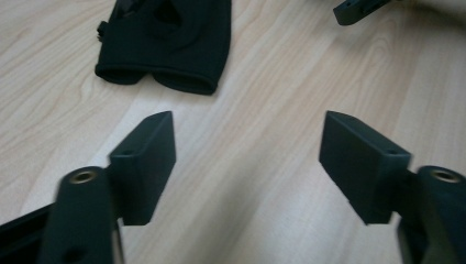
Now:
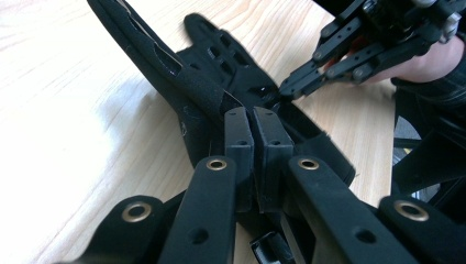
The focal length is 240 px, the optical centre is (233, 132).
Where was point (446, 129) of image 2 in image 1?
out of view
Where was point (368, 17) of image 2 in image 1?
out of view
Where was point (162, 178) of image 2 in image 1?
[223, 117]
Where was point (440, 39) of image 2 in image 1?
out of view
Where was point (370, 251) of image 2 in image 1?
on the gripper
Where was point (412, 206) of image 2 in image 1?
on the gripper
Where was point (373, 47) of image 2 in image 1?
out of view
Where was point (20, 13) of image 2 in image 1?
out of view
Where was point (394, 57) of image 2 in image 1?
out of view
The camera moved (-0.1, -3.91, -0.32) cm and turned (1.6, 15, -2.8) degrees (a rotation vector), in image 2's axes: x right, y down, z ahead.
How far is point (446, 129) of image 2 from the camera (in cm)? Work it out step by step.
In image 1: out of view, so can't triangulate
Depth by eye ≈ 31.6 cm
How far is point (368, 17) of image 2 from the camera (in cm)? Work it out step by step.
In image 1: out of view, so can't triangulate
Depth by eye ≈ 19.8 cm
